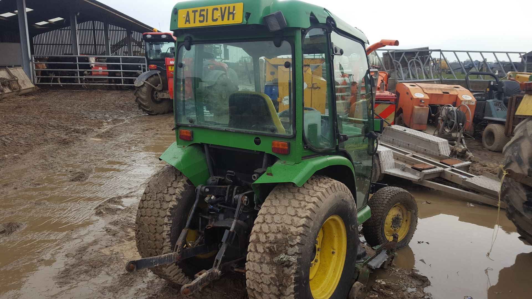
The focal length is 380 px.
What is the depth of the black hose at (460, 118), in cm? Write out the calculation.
Edge pixels: (460, 110), (461, 126)
True size ≈ 32.9 cm
Size in the image = sqrt((461 - 460)^2 + (126 - 110)^2) = 16 px
Depth = focal length * true size / size in the image = 380 * 32.9 / 16 = 781.4 cm
